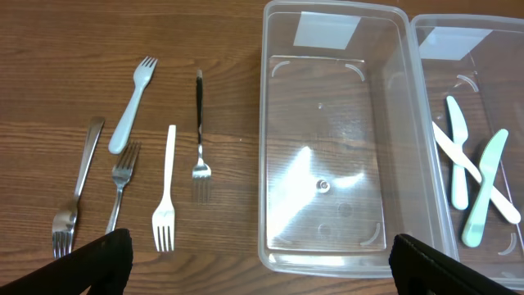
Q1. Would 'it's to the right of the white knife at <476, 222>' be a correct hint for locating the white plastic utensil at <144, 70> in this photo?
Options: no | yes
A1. no

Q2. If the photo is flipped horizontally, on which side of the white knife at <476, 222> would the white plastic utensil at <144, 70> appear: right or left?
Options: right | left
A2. right

